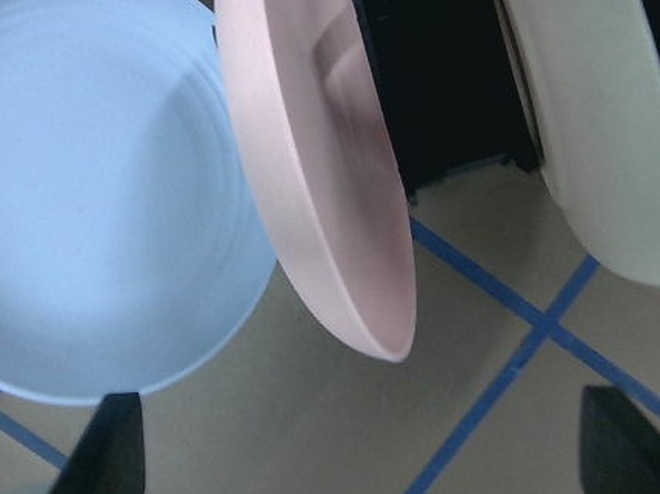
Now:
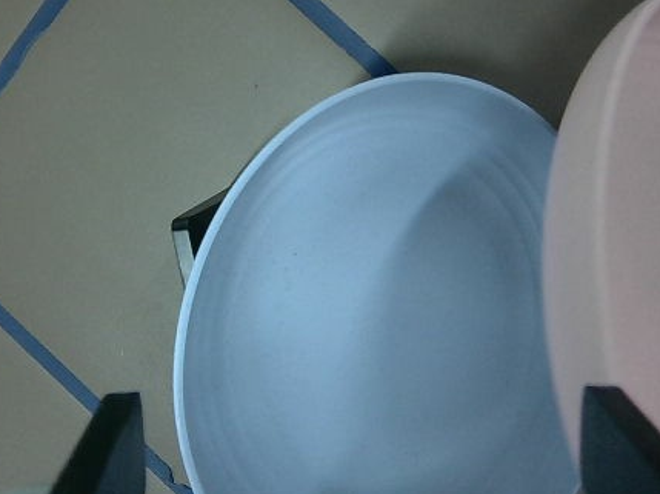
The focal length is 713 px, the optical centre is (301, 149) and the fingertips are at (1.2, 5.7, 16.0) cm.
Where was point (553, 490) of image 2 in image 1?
[242, 300]
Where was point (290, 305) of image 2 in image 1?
out of view
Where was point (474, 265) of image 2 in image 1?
[163, 126]
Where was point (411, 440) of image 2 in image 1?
[118, 266]
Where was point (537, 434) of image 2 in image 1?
[230, 264]
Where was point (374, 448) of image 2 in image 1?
[81, 275]
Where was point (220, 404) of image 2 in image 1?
out of view
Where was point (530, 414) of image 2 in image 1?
[224, 248]
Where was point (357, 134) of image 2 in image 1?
[41, 14]
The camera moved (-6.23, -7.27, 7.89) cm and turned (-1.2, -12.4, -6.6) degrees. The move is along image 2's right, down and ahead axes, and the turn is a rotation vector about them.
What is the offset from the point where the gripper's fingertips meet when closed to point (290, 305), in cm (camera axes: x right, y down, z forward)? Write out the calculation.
In image 1: out of view, so can't triangulate
Depth: about 27.1 cm
Right of the camera = (x - centre x) * depth / focal length = (290 - 301) * 27.1 / 713 = -0.4 cm
Down from the camera = (y - centre y) * depth / focal length = (305 - 149) * 27.1 / 713 = 5.9 cm
From the fingertips = (right, down, depth) - fingertips = (-0.4, 5.9, 27.1) - (1.2, 5.7, 16.0) = (-1.6, 0.2, 11.1) cm
Between the fingers? no
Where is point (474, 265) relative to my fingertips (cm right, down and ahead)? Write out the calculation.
In image 1: (163, 126)
Lens distortion: small
With the camera's turn undone = (163, 126) rotated by (1.2, 12.4, 6.6) degrees = (323, 105)
Shift in y = 105 - 265 = -160 px
Pixels from centre = 105 - 149 = -44 px
Depth = (focal length * move down - pixels from centre * move ahead) / shift = (713 * (-7.27) - (-44) * 7.89) / (-160) = (-5183.51 - (-347.16)) / (-160) = -4836.35 / (-160) = 30.2 cm
Right of the camera = (x - centre x) * depth / focal length = (474 - 301) * 30.2 / 713 = 7.3 cm
Down from the camera = (y - centre y) * depth / focal length = (265 - 149) * 30.2 / 713 = 4.9 cm
From the fingertips = (right, down, depth) - fingertips = (7.3, 4.9, 30.2) - (1.2, 5.7, 16.0) = (6.1, -0.8, 14.2) cm
Between the fingers? no
